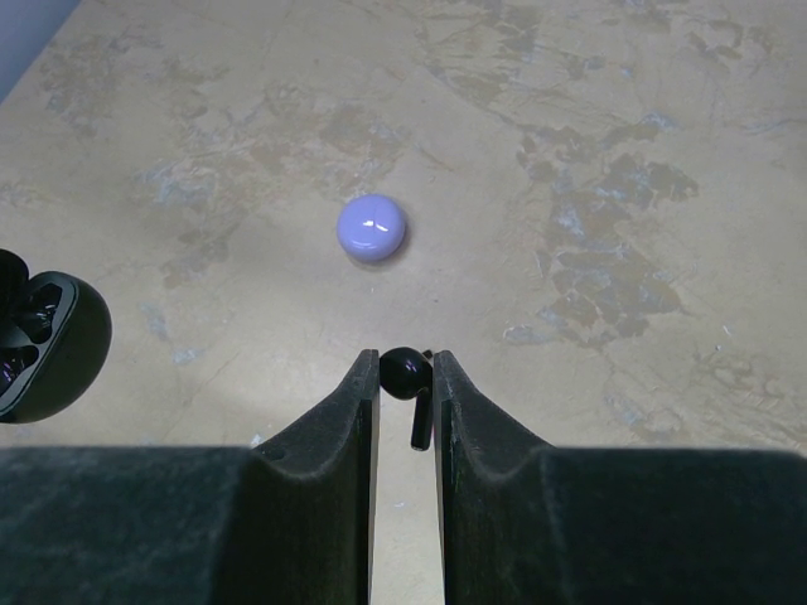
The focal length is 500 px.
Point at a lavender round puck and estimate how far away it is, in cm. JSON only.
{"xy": [371, 227], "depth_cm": 34.6}
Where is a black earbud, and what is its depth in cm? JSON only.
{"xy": [405, 368], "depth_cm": 14.1}
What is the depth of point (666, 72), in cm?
36.7
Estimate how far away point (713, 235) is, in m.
0.33
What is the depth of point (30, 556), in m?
0.03
